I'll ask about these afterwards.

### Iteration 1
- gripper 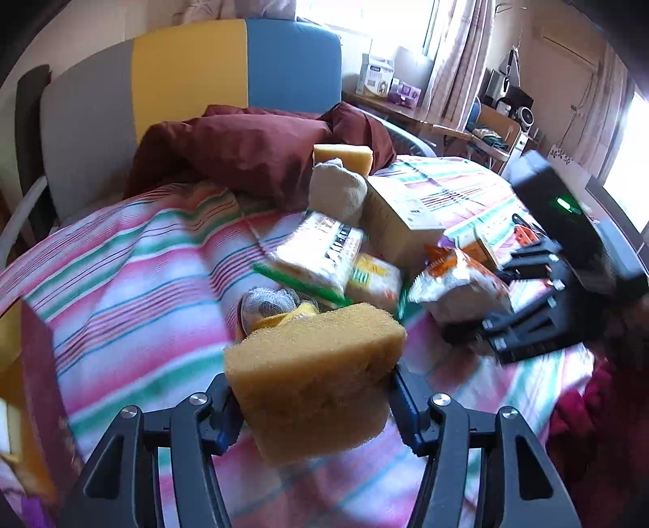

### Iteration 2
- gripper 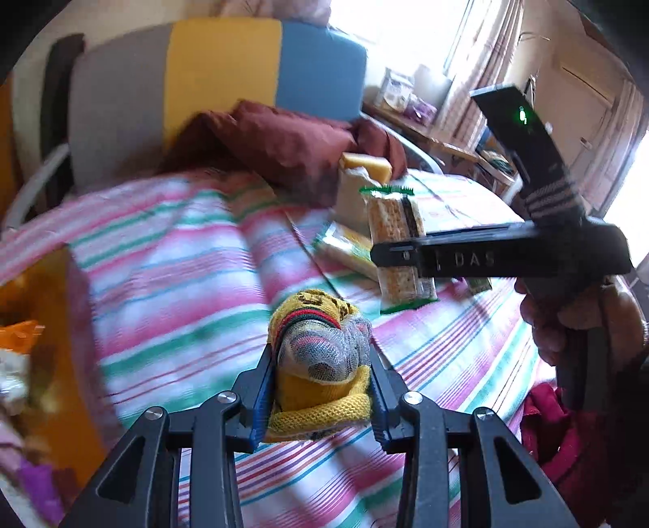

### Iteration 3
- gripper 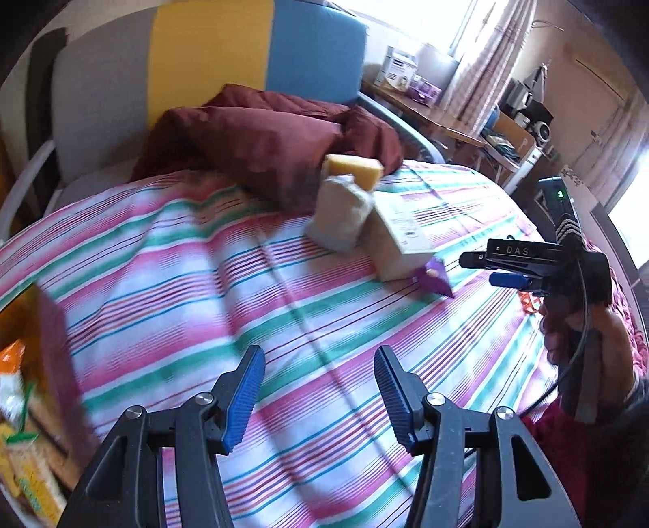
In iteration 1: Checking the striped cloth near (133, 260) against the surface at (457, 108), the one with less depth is the striped cloth near (133, 260).
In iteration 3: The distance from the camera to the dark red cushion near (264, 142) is 25.1 cm.
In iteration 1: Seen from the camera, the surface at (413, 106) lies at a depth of 101.9 cm.
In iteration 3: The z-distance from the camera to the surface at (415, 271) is 27.2 cm.
